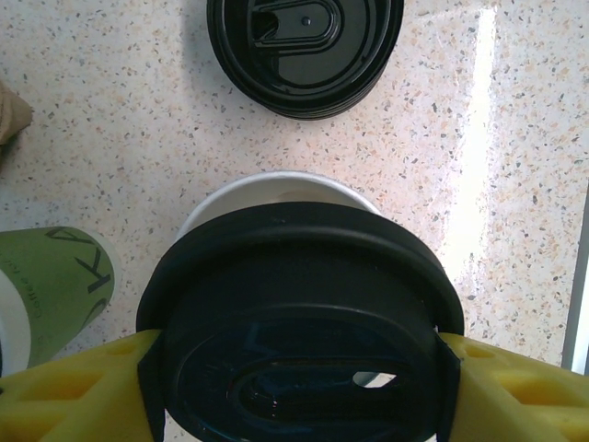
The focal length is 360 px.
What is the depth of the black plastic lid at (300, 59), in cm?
17.0
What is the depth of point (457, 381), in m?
0.073
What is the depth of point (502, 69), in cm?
21.2
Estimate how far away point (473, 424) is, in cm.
6.7
